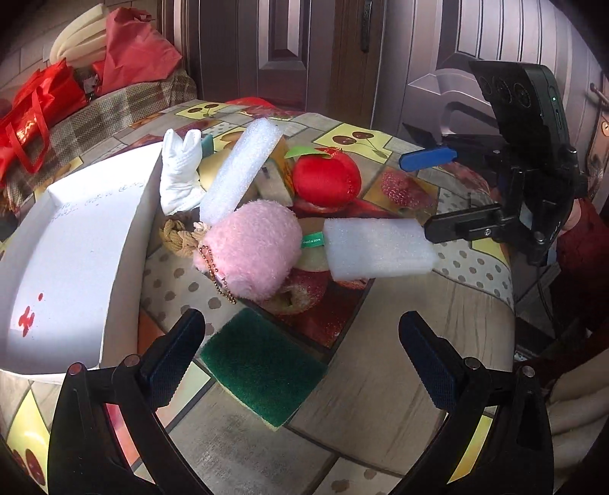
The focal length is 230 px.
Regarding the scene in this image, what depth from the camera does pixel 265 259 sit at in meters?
0.14

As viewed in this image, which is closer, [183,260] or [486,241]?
[183,260]

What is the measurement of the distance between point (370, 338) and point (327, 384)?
1.64 inches

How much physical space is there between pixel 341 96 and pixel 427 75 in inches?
9.93

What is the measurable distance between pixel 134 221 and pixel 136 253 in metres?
0.03

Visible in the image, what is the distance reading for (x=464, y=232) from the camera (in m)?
0.11

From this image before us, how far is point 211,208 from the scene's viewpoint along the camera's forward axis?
16.7cm

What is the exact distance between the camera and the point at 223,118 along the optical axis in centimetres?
42.3

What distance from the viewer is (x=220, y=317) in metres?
0.15

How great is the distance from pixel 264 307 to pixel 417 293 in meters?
0.12

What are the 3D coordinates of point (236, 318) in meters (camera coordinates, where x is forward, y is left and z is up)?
(0.120, 0.035, -0.037)

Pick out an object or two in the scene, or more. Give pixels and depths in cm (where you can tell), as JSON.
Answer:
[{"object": "bead chain", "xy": [217, 279]}, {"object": "green-and-yellow scouring sponge", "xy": [263, 366], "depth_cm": 10.4}, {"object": "shallow white cardboard box", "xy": [69, 244]}, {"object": "long white foam slab", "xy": [240, 175], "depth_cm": 15.8}, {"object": "green leaf", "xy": [304, 152], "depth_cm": 19.2}, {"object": "white glove", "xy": [181, 175], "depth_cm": 17.9}]

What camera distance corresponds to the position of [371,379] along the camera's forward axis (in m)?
0.12

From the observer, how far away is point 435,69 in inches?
15.83

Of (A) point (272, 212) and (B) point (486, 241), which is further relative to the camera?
(B) point (486, 241)

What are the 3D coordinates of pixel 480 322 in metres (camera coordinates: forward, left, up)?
(0.142, -0.144, -0.058)

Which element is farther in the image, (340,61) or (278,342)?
(340,61)

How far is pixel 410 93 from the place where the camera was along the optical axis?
47.7cm
